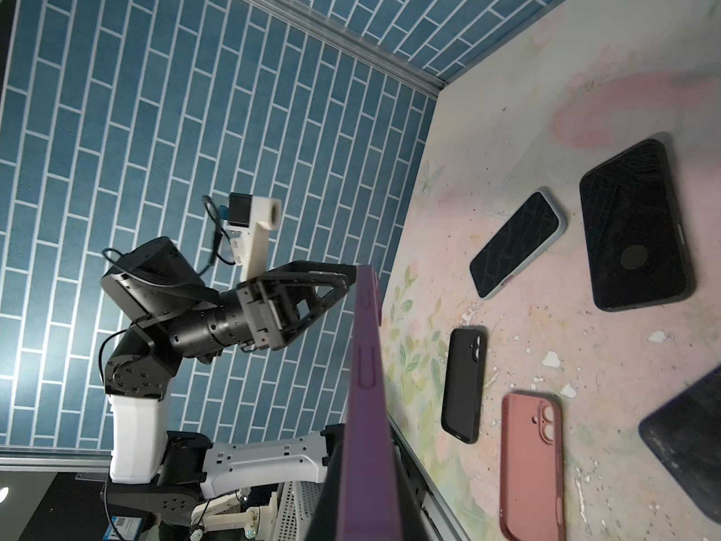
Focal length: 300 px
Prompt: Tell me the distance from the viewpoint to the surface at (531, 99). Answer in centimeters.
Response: Depth: 47.2 centimeters.

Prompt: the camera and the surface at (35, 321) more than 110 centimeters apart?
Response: no

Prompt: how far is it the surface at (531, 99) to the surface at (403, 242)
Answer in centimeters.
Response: Around 37.6 centimeters.

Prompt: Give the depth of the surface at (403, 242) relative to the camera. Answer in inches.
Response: It's about 30.2 inches away.

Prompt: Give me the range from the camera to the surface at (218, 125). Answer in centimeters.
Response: Roughly 68.0 centimeters from the viewpoint.

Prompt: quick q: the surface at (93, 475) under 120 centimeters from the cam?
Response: yes

